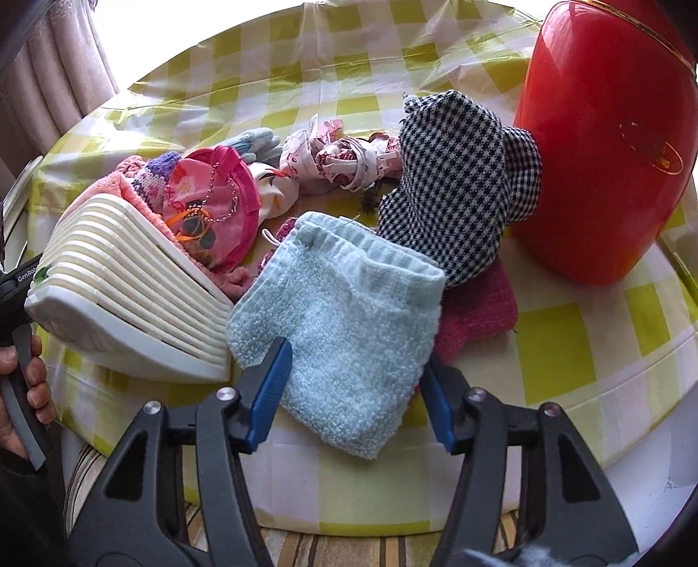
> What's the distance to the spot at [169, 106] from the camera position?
around 0.334 meters
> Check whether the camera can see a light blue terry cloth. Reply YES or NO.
YES
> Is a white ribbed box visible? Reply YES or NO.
YES
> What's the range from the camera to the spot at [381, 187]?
around 0.208 meters
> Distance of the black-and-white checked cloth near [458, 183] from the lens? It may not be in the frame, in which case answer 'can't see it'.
around 0.105 meters
